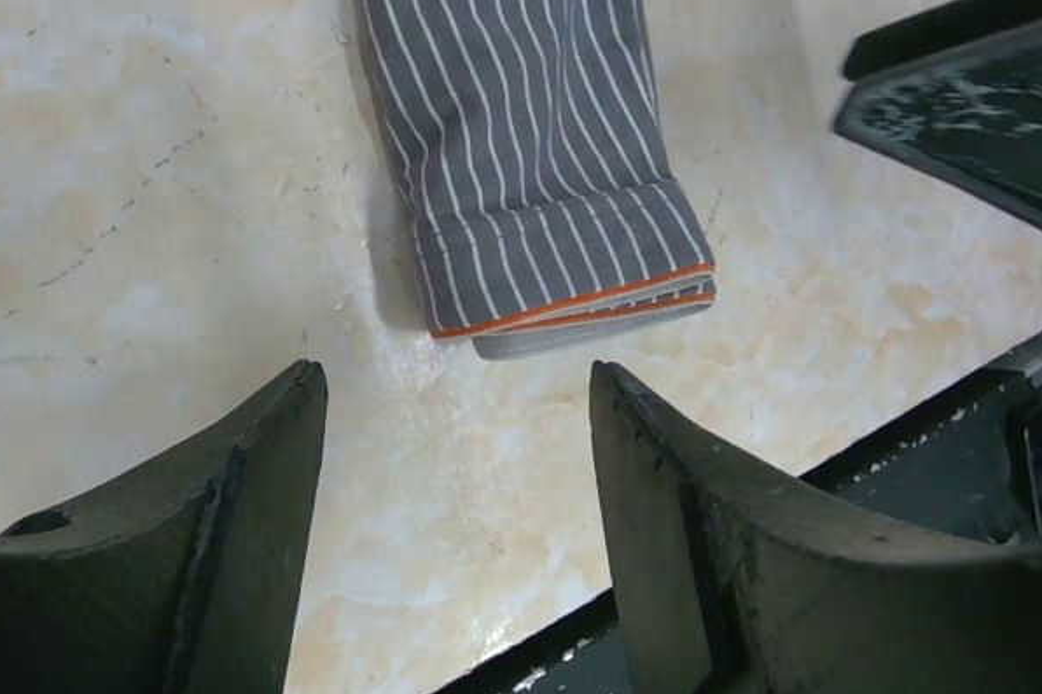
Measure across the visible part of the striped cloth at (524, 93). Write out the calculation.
Real size ≈ 7.5 cm
Endpoints: (379, 115), (652, 74)
Size in pixels = √((652 - 379)² + (115 - 74)²) = 276 px
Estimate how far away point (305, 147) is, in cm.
18.7
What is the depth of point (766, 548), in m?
0.06
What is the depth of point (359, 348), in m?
0.20
